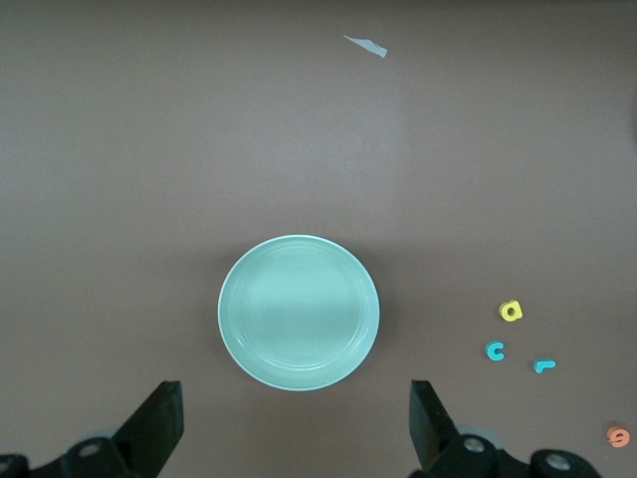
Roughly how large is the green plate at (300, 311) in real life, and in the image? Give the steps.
Physical size ≈ 19.6 cm
Opposite edges: (218, 313), (378, 313)
Apparent size = 378 - 218 = 160 px
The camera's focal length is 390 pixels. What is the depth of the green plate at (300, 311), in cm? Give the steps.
Distance = focal length * physical size / apparent size = 390 * 19.6 / 160 = 47.8 cm
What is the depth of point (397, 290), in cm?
49.4
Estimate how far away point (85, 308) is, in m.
0.495
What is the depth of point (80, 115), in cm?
46.4
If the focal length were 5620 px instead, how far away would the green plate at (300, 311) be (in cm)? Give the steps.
Distance = focal length * physical size / apparent size = 5620 * 19.6 / 160 = 688.5 cm
